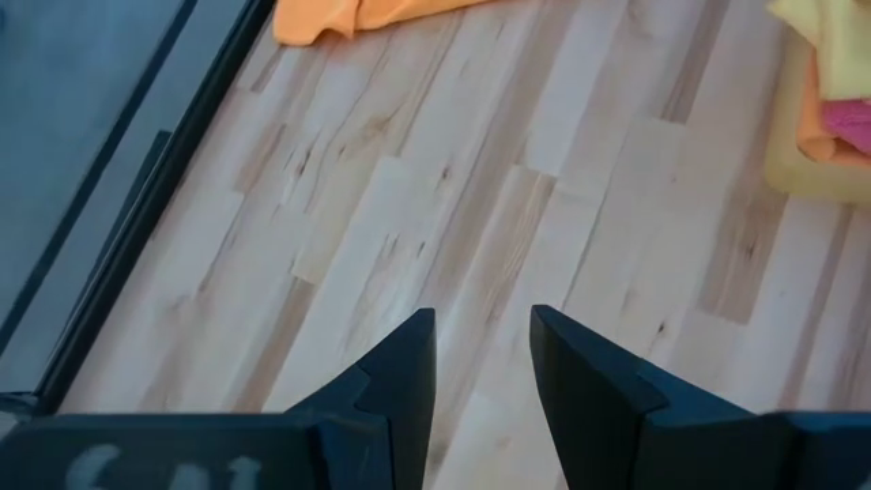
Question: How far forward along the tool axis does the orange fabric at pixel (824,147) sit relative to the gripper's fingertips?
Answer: Estimated 0.227 meters.

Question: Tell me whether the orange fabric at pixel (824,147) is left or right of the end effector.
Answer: Going by the photo, right.

